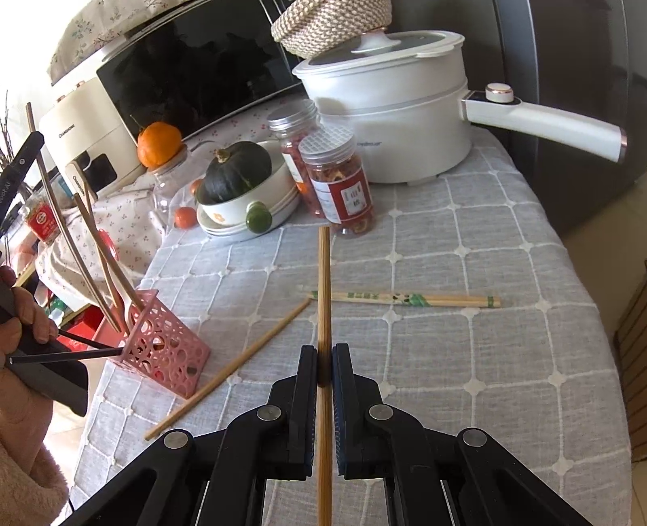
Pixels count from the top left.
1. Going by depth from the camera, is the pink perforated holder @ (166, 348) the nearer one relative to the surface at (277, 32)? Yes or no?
Yes.
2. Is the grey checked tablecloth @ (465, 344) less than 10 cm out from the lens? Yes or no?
No.
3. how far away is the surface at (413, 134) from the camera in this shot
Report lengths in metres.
Around 0.312 m.
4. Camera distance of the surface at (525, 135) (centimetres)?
37.9 cm or so.
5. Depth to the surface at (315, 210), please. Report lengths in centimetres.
The surface at (315, 210) sits about 38.6 cm away.
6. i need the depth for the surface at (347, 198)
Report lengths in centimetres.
The depth is 30.6 cm.
